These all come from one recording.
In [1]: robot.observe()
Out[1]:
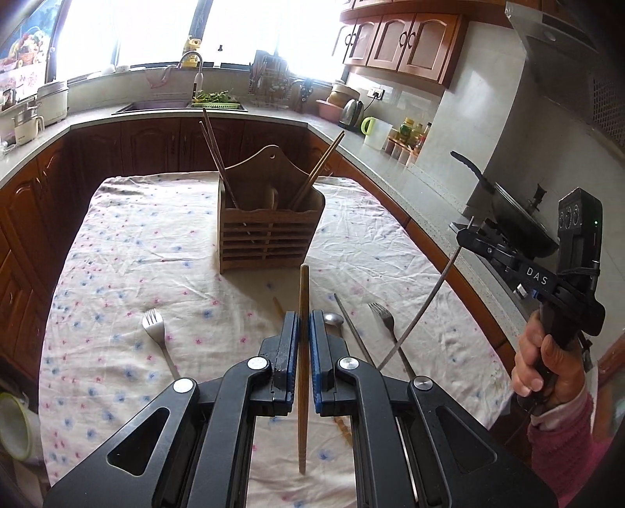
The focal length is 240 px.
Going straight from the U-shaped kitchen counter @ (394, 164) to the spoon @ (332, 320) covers 36.7 inches.
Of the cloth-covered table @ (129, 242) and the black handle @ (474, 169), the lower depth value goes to the cloth-covered table.
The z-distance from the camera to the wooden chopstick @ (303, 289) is 5.4 inches.
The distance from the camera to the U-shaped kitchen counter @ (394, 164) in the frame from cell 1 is 39.8 inches.
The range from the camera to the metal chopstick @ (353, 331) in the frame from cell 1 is 13.6 inches.
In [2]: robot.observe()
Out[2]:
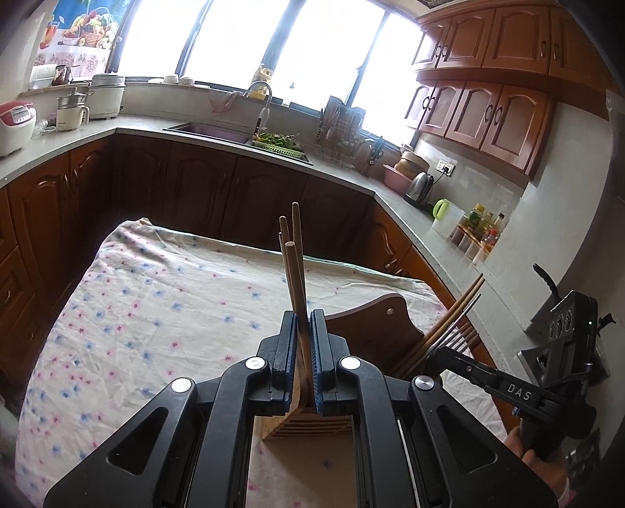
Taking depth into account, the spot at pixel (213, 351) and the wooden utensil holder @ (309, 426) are 6.3 inches apart.
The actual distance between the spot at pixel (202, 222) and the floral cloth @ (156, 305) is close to 39.6 inches.
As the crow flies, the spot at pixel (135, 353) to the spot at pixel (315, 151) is 57.9 inches.
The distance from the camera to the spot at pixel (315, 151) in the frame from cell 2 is 56.4 inches.
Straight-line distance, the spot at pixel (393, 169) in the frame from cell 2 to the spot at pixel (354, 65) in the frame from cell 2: 35.2 inches.
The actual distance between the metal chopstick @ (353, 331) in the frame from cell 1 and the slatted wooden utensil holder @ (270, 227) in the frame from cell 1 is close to 7.8 inches.
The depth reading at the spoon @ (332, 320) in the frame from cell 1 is 13.6 inches.
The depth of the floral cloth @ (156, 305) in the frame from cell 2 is 11.7 inches.
